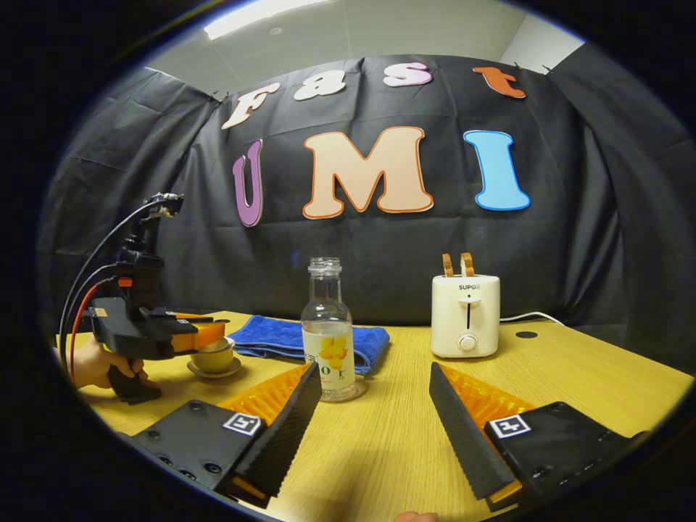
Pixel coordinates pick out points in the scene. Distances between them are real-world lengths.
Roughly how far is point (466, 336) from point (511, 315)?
303 millimetres

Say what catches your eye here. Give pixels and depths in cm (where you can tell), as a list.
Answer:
- teacup (212, 357): 26.5 cm
- cream toaster (466, 315): 32.2 cm
- bottle (328, 333): 24.0 cm
- wooden table (571, 377)

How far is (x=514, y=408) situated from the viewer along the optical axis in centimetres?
6.2

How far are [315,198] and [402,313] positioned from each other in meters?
0.441

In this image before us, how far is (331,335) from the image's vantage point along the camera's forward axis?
0.239m

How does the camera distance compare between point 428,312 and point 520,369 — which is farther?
point 428,312

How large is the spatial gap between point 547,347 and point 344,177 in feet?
2.244

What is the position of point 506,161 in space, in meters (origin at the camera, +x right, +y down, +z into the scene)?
(0.420, -0.322, 0.466)

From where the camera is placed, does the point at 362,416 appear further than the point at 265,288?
No

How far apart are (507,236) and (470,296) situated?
29.7cm

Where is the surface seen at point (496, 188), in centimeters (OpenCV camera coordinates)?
(37.9, -22.1, 48.0)

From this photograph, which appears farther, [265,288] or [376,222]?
[265,288]

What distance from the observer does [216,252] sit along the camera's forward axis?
773mm

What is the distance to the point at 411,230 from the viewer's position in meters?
0.562

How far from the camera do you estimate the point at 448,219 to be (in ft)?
1.740

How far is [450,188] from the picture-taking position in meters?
0.524

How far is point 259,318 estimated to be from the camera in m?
0.542

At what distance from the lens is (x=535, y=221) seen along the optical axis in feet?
1.467
